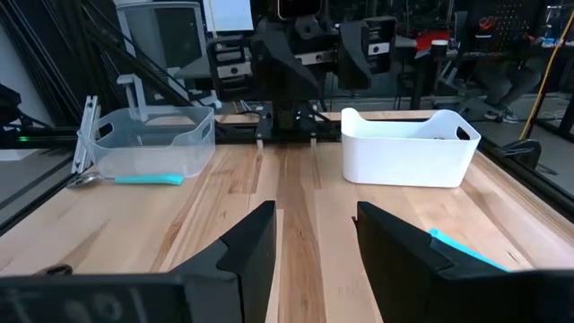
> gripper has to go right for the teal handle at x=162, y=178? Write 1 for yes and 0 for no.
0
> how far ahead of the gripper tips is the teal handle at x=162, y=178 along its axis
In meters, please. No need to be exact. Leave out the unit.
0.33
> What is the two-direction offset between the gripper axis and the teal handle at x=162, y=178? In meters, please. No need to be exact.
left by 0.22 and down by 0.13
